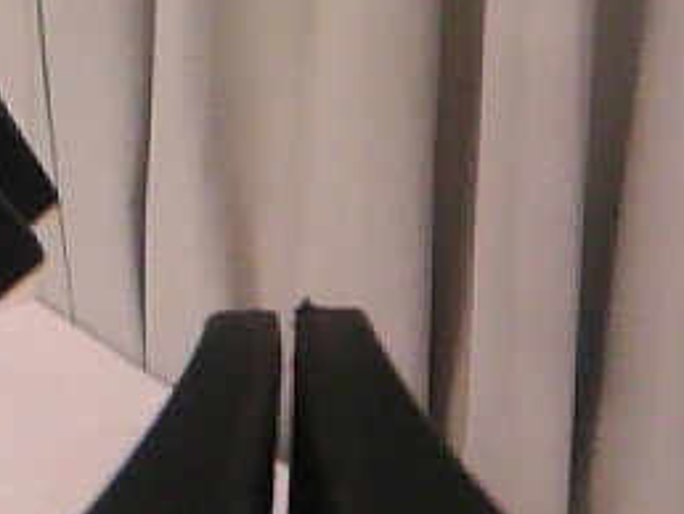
Prompt: What's the distance to the spot at pixel (x=224, y=123) from the camera position in mm? Reply in plain English.
Response: About 902 millimeters.

Prompt: Which is nearest the camera out of the spot at pixel (x=414, y=215) and the spot at pixel (x=67, y=454)? Reply in plain English.
Response: The spot at pixel (x=414, y=215) is closer.

Prompt: does the spot at pixel (x=104, y=170) sit closer to the lens than the spot at pixel (x=316, y=38) does
Response: nope

Prompt: From the camera, how far is the spot at pixel (x=475, y=284) in mm? Reply in plain English.
Response: Depth: 764 millimeters.

Prompt: I'd like the distance from the camera to the spot at pixel (x=383, y=303). (Unit: mm) Reply in plain English.
Response: Somewhere near 840 millimeters.

